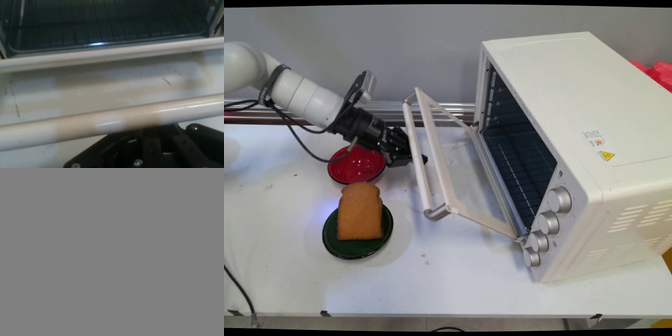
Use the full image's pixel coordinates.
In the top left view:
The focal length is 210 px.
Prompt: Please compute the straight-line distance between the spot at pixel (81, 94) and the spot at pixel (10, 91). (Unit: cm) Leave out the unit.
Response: 12.5

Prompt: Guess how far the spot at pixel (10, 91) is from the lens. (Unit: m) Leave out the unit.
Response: 0.381

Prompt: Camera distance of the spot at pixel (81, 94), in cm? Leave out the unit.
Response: 38.1

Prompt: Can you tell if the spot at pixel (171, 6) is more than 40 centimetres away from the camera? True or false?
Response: true

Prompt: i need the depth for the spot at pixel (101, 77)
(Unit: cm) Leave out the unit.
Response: 40.5

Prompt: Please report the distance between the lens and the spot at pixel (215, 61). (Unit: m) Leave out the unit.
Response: 0.435

